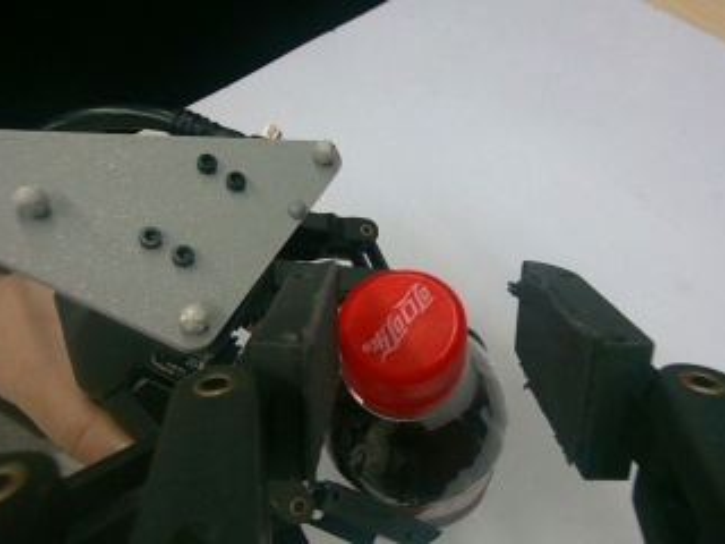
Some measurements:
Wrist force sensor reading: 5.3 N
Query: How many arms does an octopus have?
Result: An octopus has eight arms.
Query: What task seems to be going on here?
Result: A gripper seems to be grasping or handing over a bottle.
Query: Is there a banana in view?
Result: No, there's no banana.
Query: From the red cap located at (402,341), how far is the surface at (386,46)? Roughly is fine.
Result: The distance of the red cap located at (402,341) from the surface at (386,46) is about 45 centimeters.
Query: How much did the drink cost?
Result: I can't tell the price of the drink from this photo.
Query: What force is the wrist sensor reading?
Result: The wrist force sensor reads 5.3 N.
